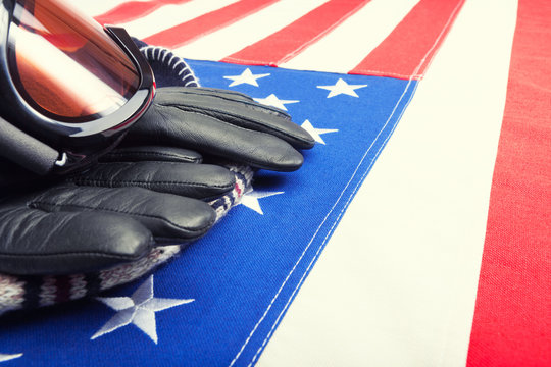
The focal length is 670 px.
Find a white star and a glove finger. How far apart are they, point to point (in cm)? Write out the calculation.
White star: at (137, 310), depth ≈ 35.2 cm
Glove finger: at (137, 208), depth ≈ 34.7 cm
Offset in the image plane ≈ 5.4 cm
Depth offset = 35.2 - 34.7 = 0.5 cm
Total distance = √(offset in the image plane² + depth offset²) = √(5.4² + 0.5²) = 5.4 cm
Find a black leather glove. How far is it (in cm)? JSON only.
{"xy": [222, 127], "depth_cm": 42.2}
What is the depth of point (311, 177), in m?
0.444
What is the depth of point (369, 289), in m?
0.360
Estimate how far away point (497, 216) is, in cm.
40.1
